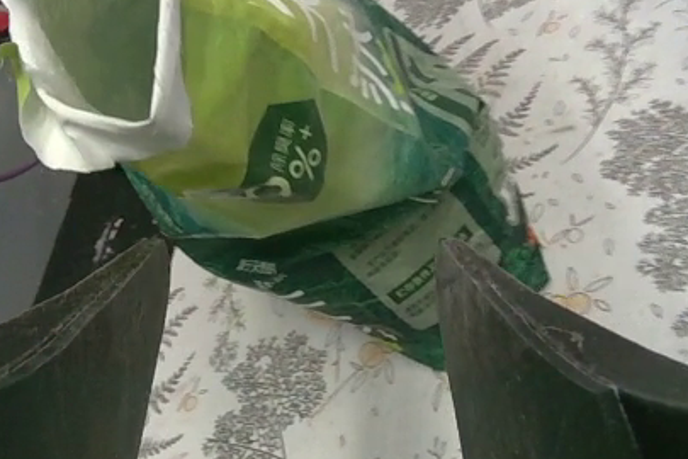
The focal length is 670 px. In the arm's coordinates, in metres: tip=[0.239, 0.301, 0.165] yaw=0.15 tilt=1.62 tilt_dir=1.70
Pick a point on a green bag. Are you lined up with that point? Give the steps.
Green bag: at (294, 136)
Where the gripper would land if it went straight down: (301, 251)
Offset right in the picture ≈ 0.004 m
Offset up in the picture ≈ 0.023 m
Picture right, in the arm's axes = (cos(yaw), sin(yaw)) = (cos(0.15), sin(0.15)) = (0.989, 0.149)
Picture up, in the arm's axes = (-sin(yaw), cos(yaw)) = (-0.149, 0.989)
Move = offset right · picture right + offset up · picture up = 0.004 · (0.989, 0.149) + 0.023 · (-0.149, 0.989) = (0.001, 0.023) m
New position = tip + move = (0.239, 0.301) + (0.001, 0.023) = (0.240, 0.324) m
Length of the move = √(0.001² + 0.023²) = 0.023 m
Lined up (within 0.02 m)? 0.023 ≥ 0.02, so no
